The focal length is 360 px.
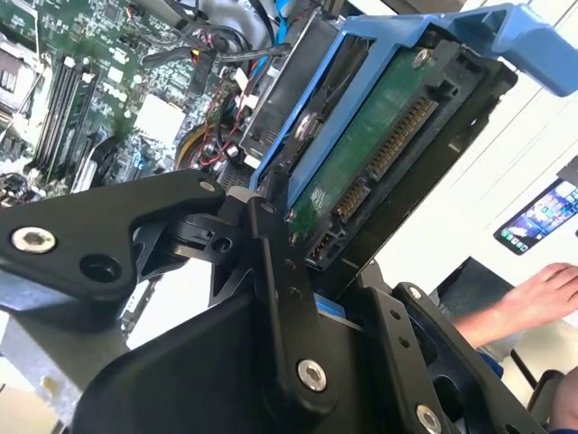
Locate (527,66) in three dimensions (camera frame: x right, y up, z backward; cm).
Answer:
(5.5, 3.4, -8.1)

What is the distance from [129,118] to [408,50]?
37.9cm

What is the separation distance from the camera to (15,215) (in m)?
0.067

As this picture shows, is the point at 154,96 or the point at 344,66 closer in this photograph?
the point at 344,66

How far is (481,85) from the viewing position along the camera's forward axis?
8.9 centimetres

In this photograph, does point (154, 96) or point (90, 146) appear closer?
point (154, 96)

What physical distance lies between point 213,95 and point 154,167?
119 mm

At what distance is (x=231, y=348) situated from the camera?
71 mm

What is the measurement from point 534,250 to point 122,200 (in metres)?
0.767

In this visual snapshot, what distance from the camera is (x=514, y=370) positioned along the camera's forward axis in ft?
3.856

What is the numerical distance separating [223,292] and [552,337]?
1.532m

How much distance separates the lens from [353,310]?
0.358ft

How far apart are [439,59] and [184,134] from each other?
0.367m

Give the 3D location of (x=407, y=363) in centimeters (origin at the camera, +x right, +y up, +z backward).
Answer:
(2.8, -3.4, -8.2)

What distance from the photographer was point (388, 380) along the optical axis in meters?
0.078

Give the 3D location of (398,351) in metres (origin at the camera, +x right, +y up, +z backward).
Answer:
(0.026, -0.032, -0.084)

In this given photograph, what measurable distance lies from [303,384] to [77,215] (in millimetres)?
57

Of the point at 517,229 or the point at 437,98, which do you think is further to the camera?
the point at 517,229

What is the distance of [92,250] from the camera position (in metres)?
0.069

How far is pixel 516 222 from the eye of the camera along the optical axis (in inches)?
24.63

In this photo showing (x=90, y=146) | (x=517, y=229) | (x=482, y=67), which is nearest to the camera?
(x=482, y=67)

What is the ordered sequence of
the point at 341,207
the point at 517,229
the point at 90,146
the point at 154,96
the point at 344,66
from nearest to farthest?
the point at 341,207 < the point at 344,66 < the point at 154,96 < the point at 90,146 < the point at 517,229

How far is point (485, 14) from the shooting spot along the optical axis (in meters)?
0.086
